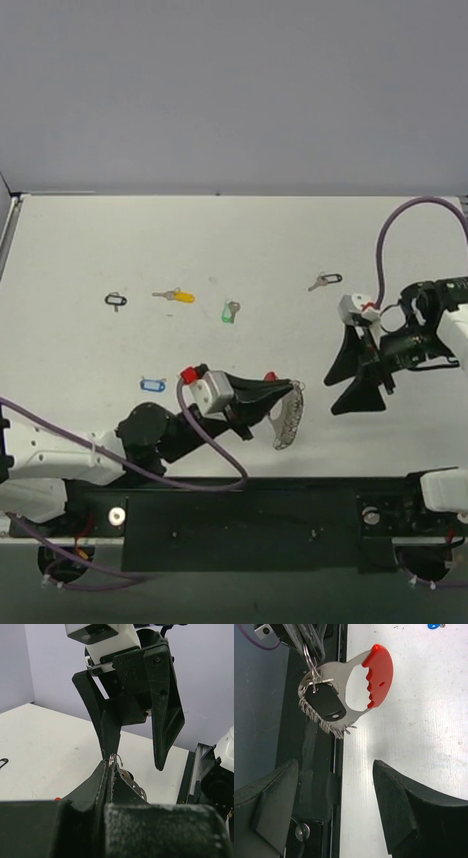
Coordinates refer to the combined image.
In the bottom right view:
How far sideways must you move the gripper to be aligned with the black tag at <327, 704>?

Roughly 0.005 metres to the left for the black tag at <327, 704>.

